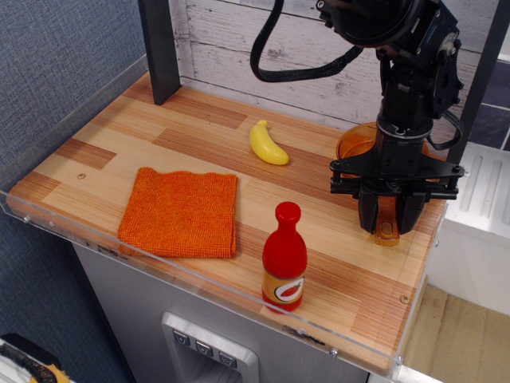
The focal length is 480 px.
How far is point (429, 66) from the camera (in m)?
0.308
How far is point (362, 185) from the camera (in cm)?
39.6
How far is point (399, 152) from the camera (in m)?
0.366
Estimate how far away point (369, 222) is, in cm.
41.6
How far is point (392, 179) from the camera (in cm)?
38.1
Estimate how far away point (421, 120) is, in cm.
34.5
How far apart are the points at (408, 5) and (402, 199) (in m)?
0.215
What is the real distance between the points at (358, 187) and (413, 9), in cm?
18.0
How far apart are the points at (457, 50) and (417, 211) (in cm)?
13.8
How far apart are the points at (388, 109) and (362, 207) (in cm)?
8.9
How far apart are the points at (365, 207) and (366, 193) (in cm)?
1.5
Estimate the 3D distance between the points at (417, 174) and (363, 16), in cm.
18.3
